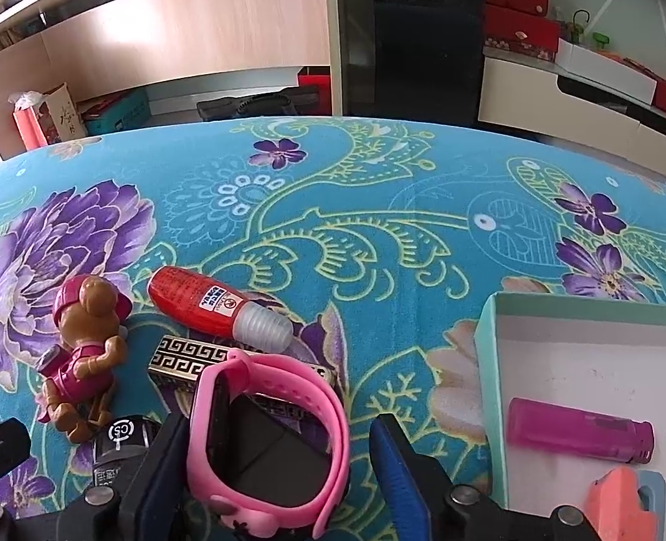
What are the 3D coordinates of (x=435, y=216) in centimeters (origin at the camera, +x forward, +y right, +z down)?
(23.2, 6.5, -3.5)

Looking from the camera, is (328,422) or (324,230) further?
(324,230)

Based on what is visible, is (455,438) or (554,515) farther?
(455,438)

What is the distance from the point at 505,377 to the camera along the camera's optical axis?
0.508 feet

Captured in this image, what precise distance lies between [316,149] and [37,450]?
10.57 inches

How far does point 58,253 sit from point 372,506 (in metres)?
0.26

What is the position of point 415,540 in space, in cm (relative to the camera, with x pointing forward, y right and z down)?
(6.8, 2.1, 5.8)

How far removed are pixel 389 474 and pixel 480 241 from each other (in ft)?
0.53

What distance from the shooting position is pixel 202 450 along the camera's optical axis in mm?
93

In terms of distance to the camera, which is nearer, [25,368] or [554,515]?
[554,515]

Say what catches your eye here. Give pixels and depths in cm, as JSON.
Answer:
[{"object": "red bottle", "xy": [211, 304], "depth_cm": 16.7}, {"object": "purple lighter", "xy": [579, 432], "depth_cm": 12.5}, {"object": "pink watch", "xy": [273, 444], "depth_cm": 11.1}, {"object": "patterned box", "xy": [186, 360], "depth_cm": 15.1}, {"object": "cabinet", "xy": [186, 20], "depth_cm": 108.1}, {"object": "white tray", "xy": [591, 351], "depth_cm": 16.2}]

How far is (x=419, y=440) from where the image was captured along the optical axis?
5.45 inches

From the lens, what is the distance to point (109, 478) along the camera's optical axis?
0.10 meters

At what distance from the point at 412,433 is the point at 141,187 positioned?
25.6cm

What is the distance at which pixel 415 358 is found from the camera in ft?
0.54

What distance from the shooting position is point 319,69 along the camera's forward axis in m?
1.26

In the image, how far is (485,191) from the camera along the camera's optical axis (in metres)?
0.25

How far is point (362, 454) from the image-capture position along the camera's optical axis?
13.6 centimetres
